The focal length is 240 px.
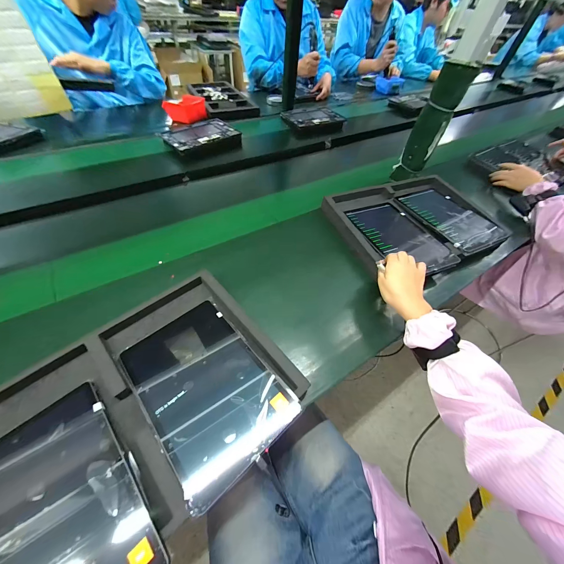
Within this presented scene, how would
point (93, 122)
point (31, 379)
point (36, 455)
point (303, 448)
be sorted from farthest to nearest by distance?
point (93, 122)
point (303, 448)
point (31, 379)
point (36, 455)

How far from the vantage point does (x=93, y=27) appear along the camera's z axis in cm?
94.5

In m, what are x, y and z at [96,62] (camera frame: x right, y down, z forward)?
(-0.702, -0.827, 0.895)

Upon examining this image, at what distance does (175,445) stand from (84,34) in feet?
4.898

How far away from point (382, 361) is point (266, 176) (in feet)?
3.722

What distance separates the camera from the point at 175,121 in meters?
0.953

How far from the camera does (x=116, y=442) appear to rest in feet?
1.016

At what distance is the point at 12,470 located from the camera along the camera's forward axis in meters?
0.296

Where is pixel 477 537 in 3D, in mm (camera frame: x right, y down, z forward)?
(675, 885, 819)

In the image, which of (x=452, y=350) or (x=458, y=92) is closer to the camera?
(x=452, y=350)

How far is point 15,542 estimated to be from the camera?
258 millimetres

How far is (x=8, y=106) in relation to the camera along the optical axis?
0.851 ft

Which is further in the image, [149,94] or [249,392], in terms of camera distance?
[149,94]

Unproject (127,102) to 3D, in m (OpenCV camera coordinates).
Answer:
(-0.731, -0.847, 1.120)

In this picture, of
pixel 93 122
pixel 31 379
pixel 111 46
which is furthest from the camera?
pixel 93 122

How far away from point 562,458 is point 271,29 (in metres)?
1.727

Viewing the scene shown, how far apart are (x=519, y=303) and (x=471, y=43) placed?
0.773 meters

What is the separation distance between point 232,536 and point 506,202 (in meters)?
1.135

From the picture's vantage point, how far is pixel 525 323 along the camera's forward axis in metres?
0.893

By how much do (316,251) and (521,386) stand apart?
162.1cm

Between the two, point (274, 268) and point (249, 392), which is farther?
point (274, 268)

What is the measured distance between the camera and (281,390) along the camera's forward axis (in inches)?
13.92

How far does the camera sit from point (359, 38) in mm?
1395
